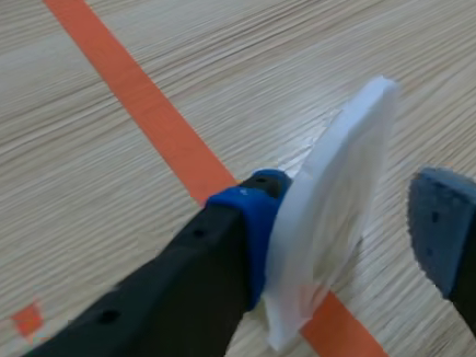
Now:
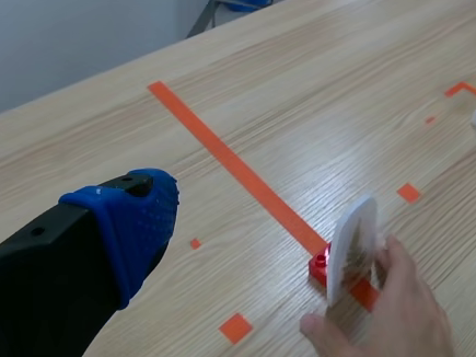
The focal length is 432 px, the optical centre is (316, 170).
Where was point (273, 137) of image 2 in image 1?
[249, 67]
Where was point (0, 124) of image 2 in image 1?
out of view
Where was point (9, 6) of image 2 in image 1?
out of view
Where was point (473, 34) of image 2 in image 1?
out of view
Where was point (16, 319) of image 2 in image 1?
on the gripper
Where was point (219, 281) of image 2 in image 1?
out of view
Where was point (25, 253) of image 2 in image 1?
on the gripper
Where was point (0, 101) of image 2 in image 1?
out of view
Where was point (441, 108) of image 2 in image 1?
out of view
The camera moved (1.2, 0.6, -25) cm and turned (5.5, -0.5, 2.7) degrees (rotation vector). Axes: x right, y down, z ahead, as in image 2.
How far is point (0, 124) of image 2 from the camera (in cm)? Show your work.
In image 1: out of view, so can't triangulate
Estimated depth: about 48.6 cm
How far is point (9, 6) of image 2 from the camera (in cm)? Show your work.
In image 1: out of view, so can't triangulate
Estimated depth: about 99.5 cm
